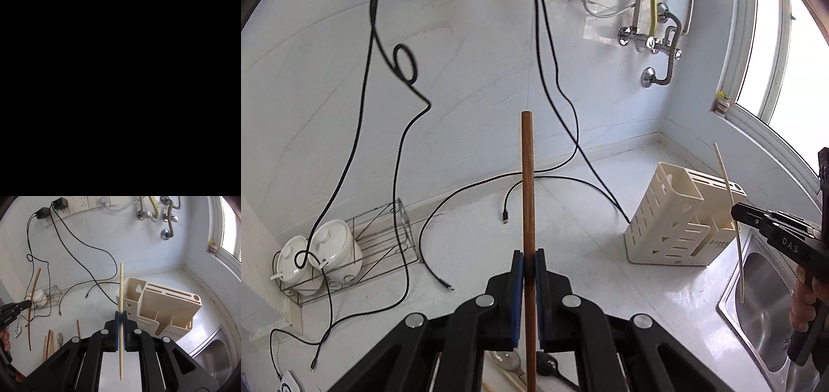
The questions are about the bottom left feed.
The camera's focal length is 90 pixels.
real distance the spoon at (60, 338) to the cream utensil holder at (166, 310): 39.5 cm
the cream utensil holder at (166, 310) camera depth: 22.1 cm
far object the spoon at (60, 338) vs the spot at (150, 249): The spot at (150, 249)
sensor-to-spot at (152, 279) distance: 50.4 cm
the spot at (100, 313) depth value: 38.0 cm
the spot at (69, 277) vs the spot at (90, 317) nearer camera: The spot at (90, 317)
